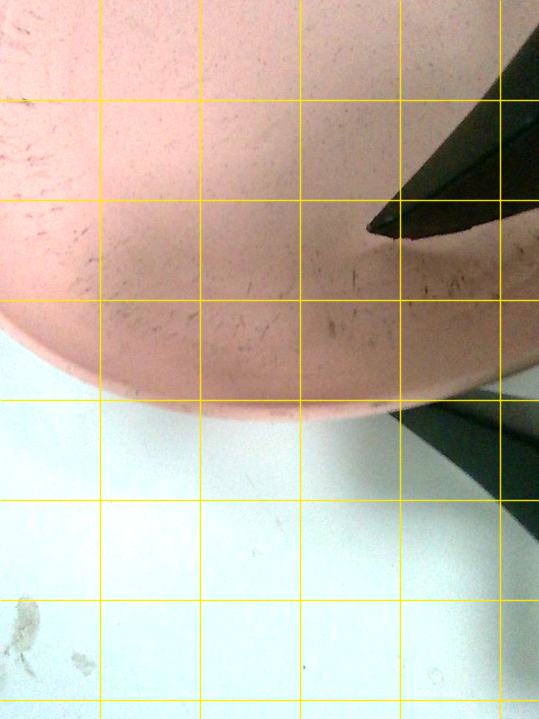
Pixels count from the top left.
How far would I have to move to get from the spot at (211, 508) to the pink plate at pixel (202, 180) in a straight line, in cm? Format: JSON {"value_cm": 8.7}
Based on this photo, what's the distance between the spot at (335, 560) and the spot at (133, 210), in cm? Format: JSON {"value_cm": 10.7}
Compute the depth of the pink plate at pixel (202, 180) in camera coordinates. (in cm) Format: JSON {"value_cm": 11.9}
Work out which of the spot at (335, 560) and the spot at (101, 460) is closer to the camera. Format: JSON {"value": "spot at (335, 560)"}
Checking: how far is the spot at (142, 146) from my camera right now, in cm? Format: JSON {"value_cm": 12.4}
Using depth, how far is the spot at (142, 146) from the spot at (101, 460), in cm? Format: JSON {"value_cm": 8.9}
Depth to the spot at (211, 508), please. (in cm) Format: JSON {"value_cm": 11.9}
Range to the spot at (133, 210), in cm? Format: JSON {"value_cm": 12.5}
